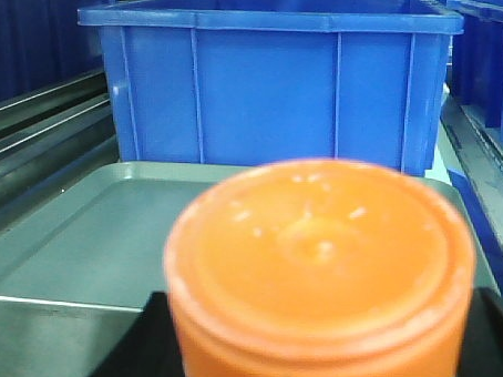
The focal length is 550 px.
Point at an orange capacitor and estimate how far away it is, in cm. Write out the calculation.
Pixel: (320, 263)
Endpoints: (170, 310), (468, 310)
Size in pixels = 468 - 170 = 298 px
True size ≈ 4.1 cm
Depth = focal length × true size / size in pixels = 550 × 4.1 / 298 = 7.6 cm
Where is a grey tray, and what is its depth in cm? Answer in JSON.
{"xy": [72, 230], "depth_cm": 46.2}
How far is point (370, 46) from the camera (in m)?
0.509
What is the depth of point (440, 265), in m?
0.078
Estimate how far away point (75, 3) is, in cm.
98.3
